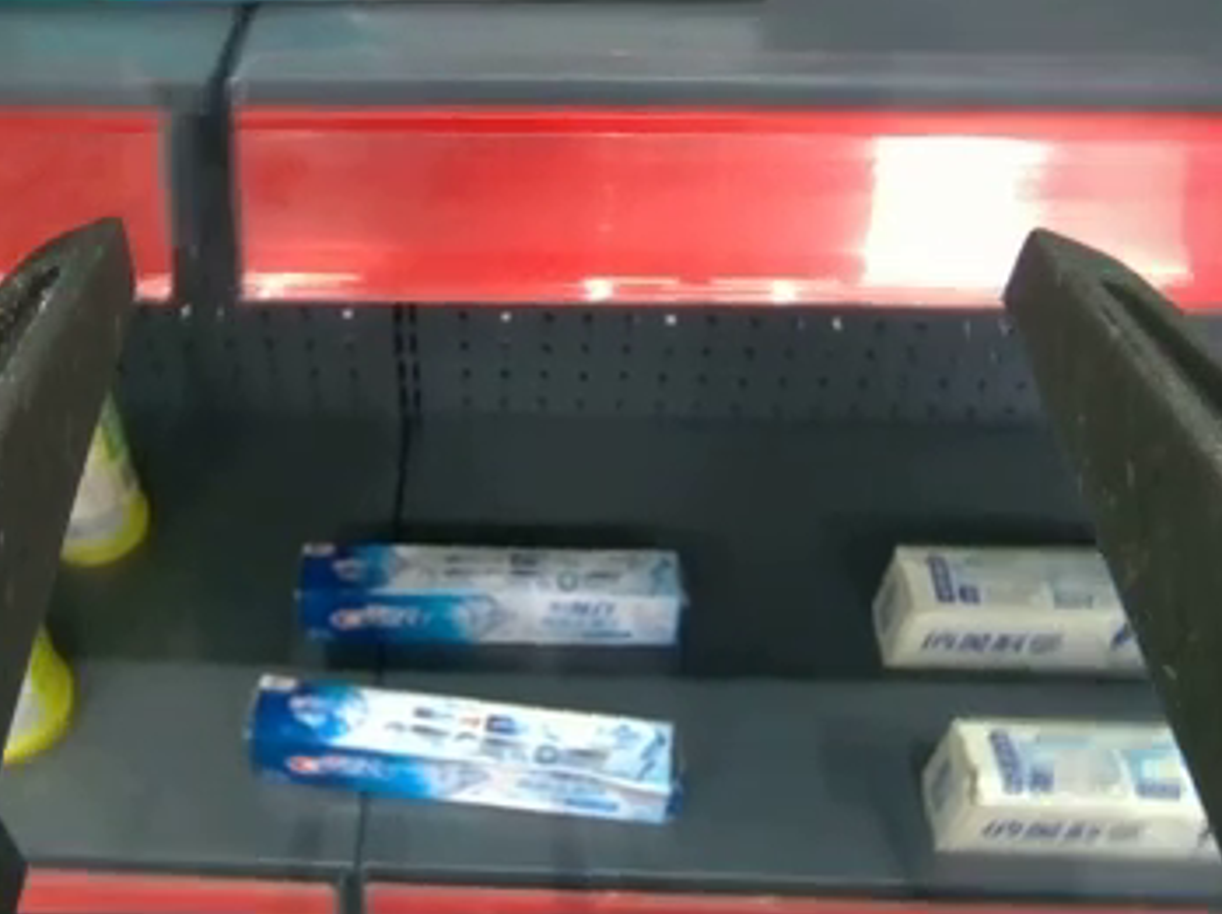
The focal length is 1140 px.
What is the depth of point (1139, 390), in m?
0.102
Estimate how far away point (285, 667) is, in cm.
59.4
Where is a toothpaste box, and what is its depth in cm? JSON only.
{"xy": [383, 740], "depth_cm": 52.8}
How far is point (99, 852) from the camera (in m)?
0.518
